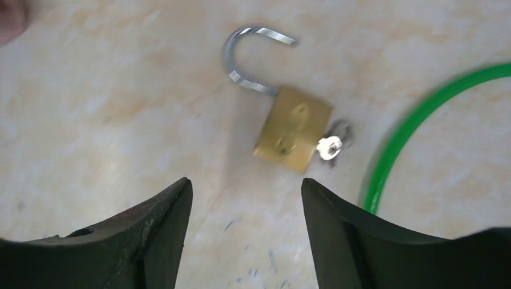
how far till the fingertips are even with the brass padlock
I need it in centimetres. A rough figure will do. Say it as you would aloud.
Answer:
Seven centimetres.
Relative to my fingertips, how far to the side is the brass padlock (centimetres)? A rough figure will do. Say it as you would aloud.
Answer:
Right four centimetres.
